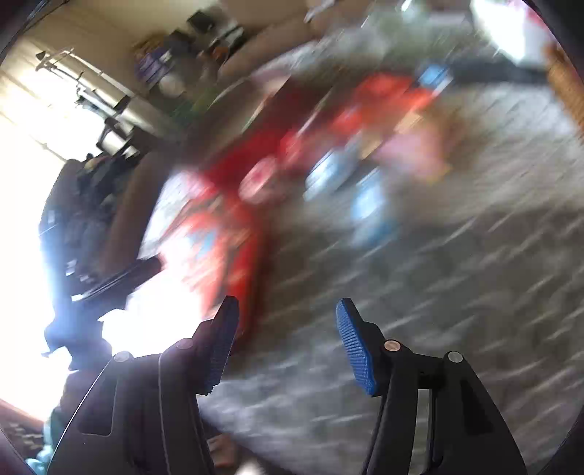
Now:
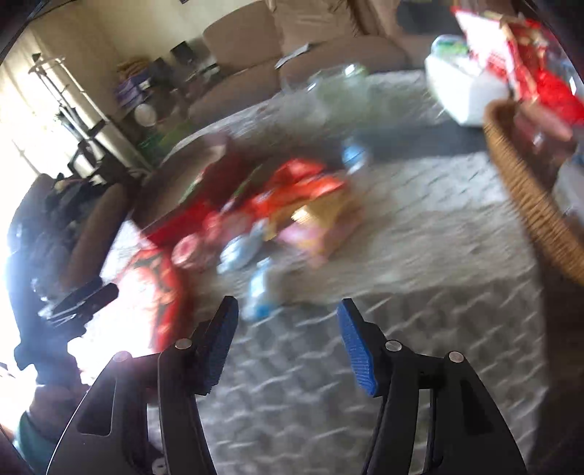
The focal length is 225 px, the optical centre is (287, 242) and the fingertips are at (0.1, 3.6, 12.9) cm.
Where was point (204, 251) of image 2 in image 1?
[284, 177]
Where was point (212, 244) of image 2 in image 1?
[293, 169]
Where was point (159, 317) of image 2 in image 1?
[227, 264]
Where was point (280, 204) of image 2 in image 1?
[370, 121]
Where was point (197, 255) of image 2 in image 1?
[275, 181]
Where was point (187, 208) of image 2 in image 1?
[251, 137]
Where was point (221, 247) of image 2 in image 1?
[304, 171]
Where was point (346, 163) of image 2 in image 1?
[426, 86]
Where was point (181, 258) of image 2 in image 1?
[254, 187]
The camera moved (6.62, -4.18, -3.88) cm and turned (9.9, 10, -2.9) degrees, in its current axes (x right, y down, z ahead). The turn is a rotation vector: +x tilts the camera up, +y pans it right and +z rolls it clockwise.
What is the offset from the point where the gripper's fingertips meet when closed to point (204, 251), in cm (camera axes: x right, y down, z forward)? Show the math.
Match in image 1: (284, 177)
Lens distortion: too large to triangulate
Estimated depth ≈ 29.5 cm
Right of the camera ≈ -11.4 cm
Down from the camera ≈ 1.3 cm
From the fingertips = (right, down, depth) - fingertips = (-11.4, 1.3, 29.5) - (0.1, 3.6, 12.9) = (-11.5, -2.3, 16.6) cm
Between the fingers? no
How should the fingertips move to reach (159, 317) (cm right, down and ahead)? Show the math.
Match in image 1: (227, 264)
Lens distortion: too large to triangulate
Estimated depth ≈ 25.6 cm
Right of the camera ≈ -17.3 cm
Down from the camera ≈ 10.2 cm
From the fingertips = (right, down, depth) - fingertips = (-17.3, 10.2, 25.6) - (0.1, 3.6, 12.9) = (-17.4, 6.6, 12.7) cm
Between the fingers? no
